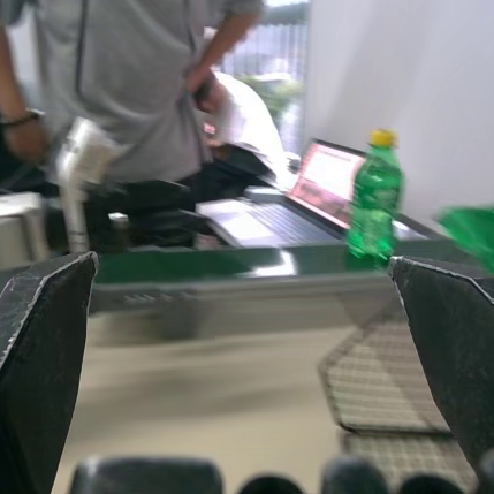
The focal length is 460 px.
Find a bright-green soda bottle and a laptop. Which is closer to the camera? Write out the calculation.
Bright-green soda bottle: at (380, 177), depth ≈ 49.3 cm
Laptop: at (311, 214), depth ≈ 127.3 cm
Compare the depths: 49.3 < 127.3
Answer: bright-green soda bottle
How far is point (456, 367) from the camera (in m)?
0.079
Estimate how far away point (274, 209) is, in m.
1.348
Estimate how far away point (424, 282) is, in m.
0.090
